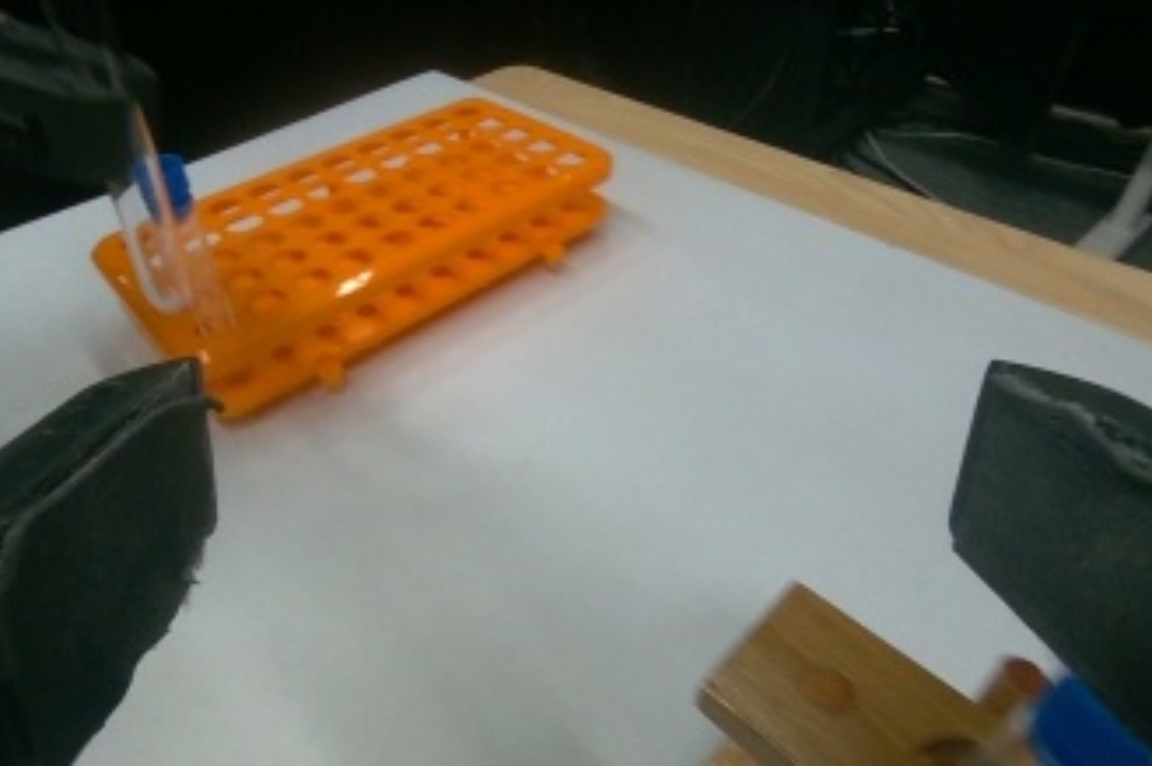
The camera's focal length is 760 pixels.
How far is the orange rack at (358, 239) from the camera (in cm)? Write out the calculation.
Actual span ≈ 23.5 cm
Edges: (153, 337), (608, 164)
Apparent span = √((608 − 153)² + (337 − 164)²) = 487 px
Depth = focal length × actual span / apparent span = 760 × 23.5 / 487 = 36.7 cm
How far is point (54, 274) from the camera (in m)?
0.435
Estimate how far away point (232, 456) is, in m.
0.319
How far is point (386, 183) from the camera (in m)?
0.395
